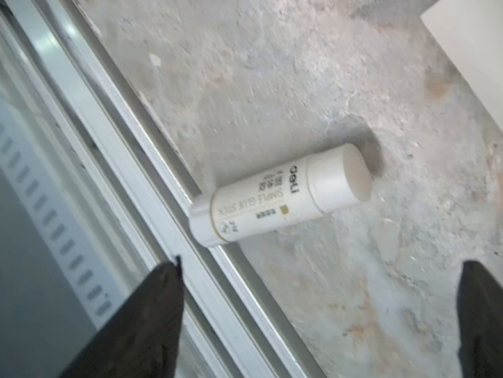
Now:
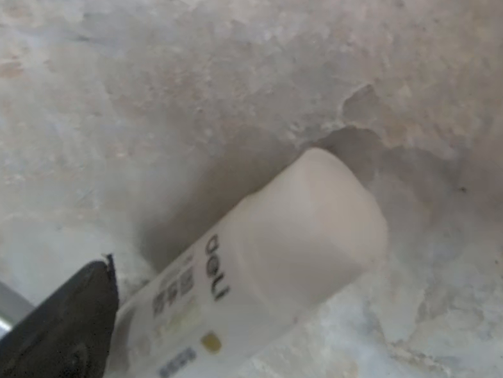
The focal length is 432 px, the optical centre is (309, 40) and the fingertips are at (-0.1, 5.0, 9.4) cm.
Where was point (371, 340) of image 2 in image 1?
[374, 258]
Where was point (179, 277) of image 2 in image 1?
[274, 178]
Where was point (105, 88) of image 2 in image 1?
[252, 89]
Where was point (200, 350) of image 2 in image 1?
[278, 211]
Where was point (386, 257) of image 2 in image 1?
[376, 195]
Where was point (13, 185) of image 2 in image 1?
[212, 134]
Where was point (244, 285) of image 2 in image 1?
[306, 191]
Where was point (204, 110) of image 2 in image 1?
[289, 101]
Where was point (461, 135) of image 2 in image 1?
[404, 122]
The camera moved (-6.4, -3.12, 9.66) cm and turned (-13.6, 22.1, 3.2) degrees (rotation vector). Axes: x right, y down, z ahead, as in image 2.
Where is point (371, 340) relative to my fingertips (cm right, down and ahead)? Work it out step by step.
In image 1: (374, 258)
Lens distortion: small
Without the rotation = (374, 258) rotated by (13.6, -22.1, -3.2) degrees = (214, 143)
Disparity in y = 143 - 340 = -197 px
Pixels from centre = 143 - 40 = 103 px
Depth = (focal length · move down - pixels from centre · move ahead) / disparity = (432 · (-3.12) - 103 · 9.66) / (-197) = (-1347.84 - 994.98) / (-197) = -2342.82 / (-197) = 11.9 cm
Right of the camera ≈ 1.8 cm
Down from the camera ≈ 7.7 cm
Offset = (right, down, depth) - fingertips = (1.8, 7.7, 11.9) - (-0.1, 5.0, 9.4) = (1.9, 2.7, 2.5) cm
Between the fingers? no
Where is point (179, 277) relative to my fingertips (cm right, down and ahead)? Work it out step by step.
In image 1: (274, 178)
Lens distortion: small
Without the rotation = (274, 178) rotated by (13.6, -22.1, -3.2) degrees = (103, 85)
Disparity in y = 85 - 277 = -192 px
Pixels from centre = 85 - 40 = 45 px
Depth = (focal length · move down - pixels from centre · move ahead) / disparity = (432 · (-3.12) - 45 · 9.66) / (-192) = (-1347.84 - 434.7) / (-192) = -1782.54 / (-192) = 9.3 cm
Right of the camera ≈ -2.8 cm
Down from the camera ≈ 4.7 cm
Offset = (right, down, depth) - fingertips = (-2.8, 4.7, 9.3) - (-0.1, 5.0, 9.4) = (-2.7, -0.3, -0.1) cm
Between the fingers? maybe
